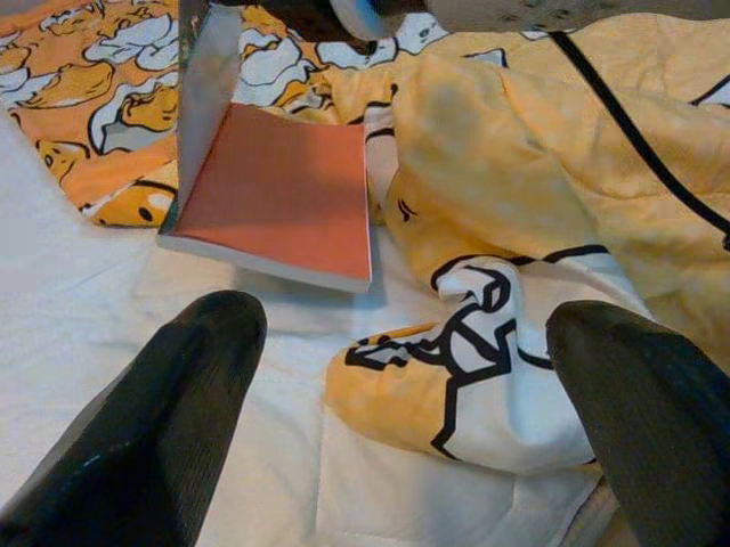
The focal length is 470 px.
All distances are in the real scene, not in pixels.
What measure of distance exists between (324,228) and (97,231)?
25.8 centimetres

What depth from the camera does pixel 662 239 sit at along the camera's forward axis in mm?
323

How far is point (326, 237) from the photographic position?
0.33 m

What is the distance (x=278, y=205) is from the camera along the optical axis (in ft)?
1.11

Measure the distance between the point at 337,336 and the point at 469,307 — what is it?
109mm

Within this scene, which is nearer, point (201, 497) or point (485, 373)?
point (201, 497)

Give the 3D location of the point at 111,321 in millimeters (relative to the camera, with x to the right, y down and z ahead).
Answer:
(-206, 38, 372)

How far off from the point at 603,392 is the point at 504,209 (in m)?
0.22

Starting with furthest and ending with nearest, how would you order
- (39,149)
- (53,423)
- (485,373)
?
(39,149) → (53,423) → (485,373)

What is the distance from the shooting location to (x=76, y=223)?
0.47 metres

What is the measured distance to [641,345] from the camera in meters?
0.07

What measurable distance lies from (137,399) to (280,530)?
234mm

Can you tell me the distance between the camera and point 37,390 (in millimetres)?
339

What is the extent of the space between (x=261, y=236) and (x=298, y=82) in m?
0.33

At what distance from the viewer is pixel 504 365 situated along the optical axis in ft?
0.77

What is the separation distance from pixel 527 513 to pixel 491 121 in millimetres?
255

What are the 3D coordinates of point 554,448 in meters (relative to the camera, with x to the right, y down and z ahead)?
(0.093, 0.086, 0.230)

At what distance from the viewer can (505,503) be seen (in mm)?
271

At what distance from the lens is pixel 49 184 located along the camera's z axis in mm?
523

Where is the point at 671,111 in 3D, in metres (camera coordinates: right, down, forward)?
(0.225, -0.122, 0.342)

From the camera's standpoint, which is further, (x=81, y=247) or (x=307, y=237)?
(x=81, y=247)

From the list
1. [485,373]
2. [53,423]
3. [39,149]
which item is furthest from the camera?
[39,149]

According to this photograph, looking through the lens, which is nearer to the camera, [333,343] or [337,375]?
[337,375]
